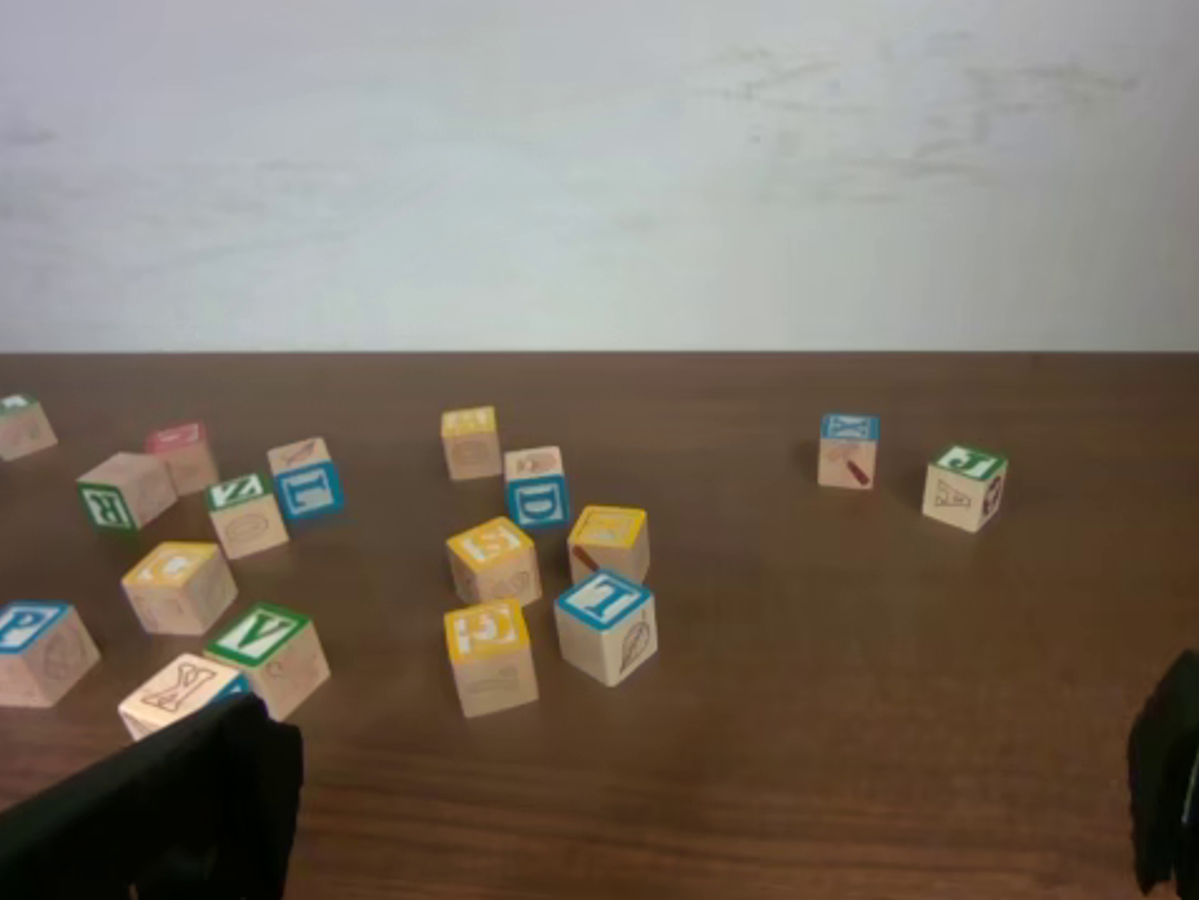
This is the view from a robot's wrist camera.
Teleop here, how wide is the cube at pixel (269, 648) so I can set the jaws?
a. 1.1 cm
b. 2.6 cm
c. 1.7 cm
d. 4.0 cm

d

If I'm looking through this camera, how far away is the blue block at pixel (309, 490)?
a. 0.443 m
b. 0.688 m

a

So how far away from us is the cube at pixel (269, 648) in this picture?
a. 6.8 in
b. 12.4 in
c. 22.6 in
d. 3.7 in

b

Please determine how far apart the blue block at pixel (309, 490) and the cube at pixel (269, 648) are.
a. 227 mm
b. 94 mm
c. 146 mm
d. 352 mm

c

